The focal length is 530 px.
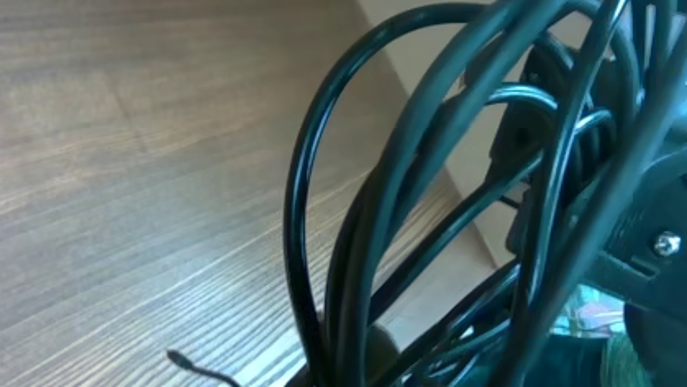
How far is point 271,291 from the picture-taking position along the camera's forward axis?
1.907 feet

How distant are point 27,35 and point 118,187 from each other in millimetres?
158

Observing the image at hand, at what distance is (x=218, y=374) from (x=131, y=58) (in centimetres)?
33.3

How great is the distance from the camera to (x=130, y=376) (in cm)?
45.7

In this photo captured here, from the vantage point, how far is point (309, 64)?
2.459 feet

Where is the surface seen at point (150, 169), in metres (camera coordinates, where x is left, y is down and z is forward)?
(0.189, -0.023, 0.534)

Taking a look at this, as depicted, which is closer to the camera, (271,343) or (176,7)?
(271,343)

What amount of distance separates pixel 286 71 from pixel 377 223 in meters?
0.653

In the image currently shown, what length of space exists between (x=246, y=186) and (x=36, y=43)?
0.782 feet

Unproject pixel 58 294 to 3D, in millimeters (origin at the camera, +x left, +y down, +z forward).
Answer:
(233, 83, 442)

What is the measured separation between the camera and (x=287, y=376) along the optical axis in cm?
55.8

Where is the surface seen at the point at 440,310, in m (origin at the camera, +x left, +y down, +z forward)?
(-0.142, 0.172, 0.764)

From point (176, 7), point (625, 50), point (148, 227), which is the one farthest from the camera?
point (176, 7)

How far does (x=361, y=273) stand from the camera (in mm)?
87

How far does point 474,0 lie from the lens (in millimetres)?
779

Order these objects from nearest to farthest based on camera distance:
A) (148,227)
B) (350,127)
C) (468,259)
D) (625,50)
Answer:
(625,50)
(148,227)
(350,127)
(468,259)

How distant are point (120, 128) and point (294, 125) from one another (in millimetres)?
223

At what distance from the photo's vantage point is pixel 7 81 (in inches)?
18.71

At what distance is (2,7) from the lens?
49.4cm

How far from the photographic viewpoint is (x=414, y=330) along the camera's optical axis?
0.712 meters

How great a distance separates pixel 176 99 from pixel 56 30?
0.406 feet

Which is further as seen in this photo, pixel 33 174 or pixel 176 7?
pixel 176 7

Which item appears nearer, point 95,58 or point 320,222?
point 95,58
